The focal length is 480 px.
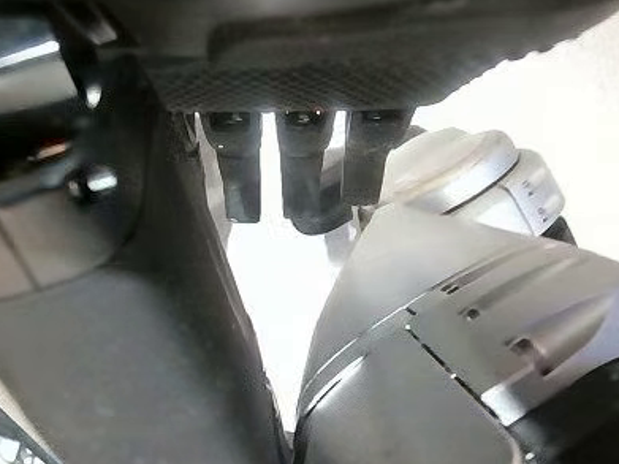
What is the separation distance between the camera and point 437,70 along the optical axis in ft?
0.229

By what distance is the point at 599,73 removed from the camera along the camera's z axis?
2.198 ft

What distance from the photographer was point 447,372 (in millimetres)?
110

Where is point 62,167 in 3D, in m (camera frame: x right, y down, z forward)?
(-0.026, -0.007, 0.049)

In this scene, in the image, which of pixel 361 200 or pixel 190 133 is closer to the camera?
pixel 190 133

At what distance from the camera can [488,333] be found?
4.55 inches

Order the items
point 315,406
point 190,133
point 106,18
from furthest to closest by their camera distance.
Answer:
point 315,406
point 190,133
point 106,18

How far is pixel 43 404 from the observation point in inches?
2.41

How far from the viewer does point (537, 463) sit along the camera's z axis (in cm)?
8.8

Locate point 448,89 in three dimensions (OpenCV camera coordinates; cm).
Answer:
(2.0, -2.0, 7.5)

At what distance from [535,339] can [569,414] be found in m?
0.016

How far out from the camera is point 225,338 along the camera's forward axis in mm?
69

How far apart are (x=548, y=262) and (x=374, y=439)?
0.214ft

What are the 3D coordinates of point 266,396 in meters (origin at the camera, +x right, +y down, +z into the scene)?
(-0.008, 0.030, 0.084)

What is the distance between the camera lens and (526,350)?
0.344 ft

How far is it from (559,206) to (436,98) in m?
0.250

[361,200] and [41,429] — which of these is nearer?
[41,429]

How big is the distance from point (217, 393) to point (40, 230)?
3.4cm

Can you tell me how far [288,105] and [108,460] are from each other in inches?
2.45

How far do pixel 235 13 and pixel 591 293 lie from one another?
9.6 centimetres

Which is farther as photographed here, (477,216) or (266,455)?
(477,216)

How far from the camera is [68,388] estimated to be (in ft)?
0.199

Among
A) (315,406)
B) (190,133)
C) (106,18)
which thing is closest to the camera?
(106,18)
